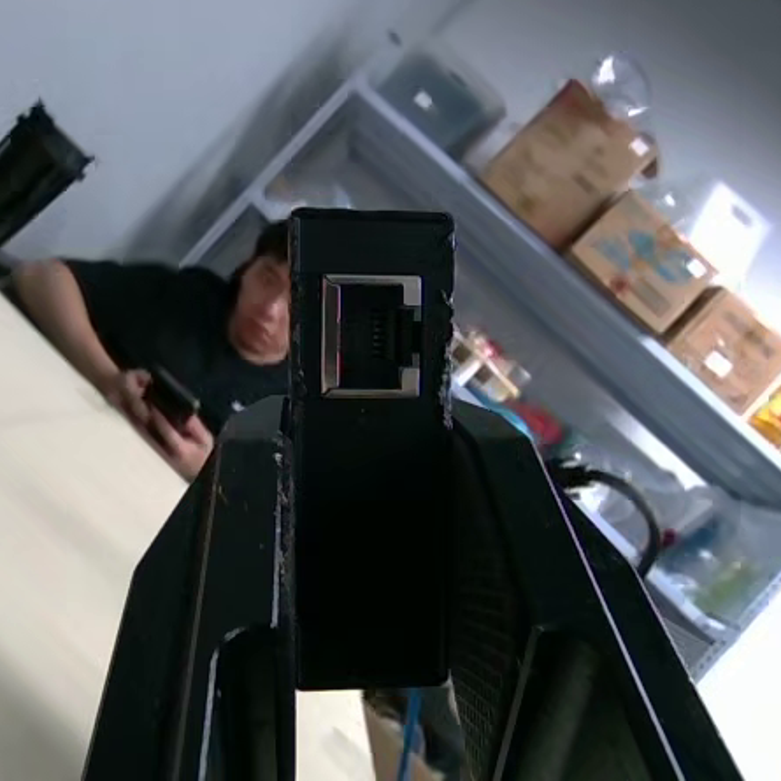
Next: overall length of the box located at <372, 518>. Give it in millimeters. 59 millimeters
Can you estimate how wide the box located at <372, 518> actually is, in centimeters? 1.9 centimeters
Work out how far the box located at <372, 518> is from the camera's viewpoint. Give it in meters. 0.084 meters
